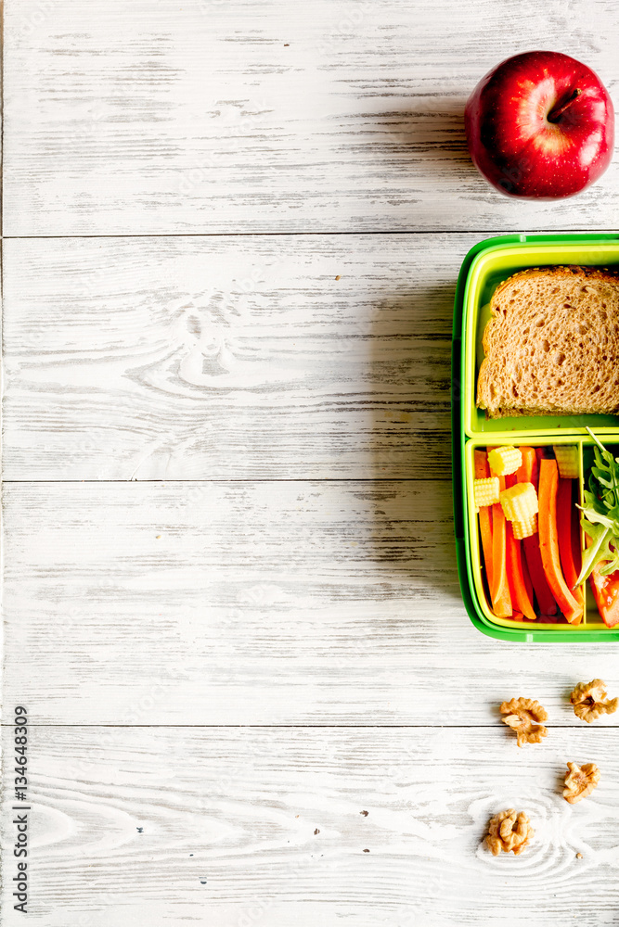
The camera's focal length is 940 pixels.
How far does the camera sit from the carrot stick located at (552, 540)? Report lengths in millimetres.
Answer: 494 mm.
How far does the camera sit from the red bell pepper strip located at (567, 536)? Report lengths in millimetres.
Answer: 497 mm.
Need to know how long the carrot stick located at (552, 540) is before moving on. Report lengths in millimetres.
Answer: 87 mm.
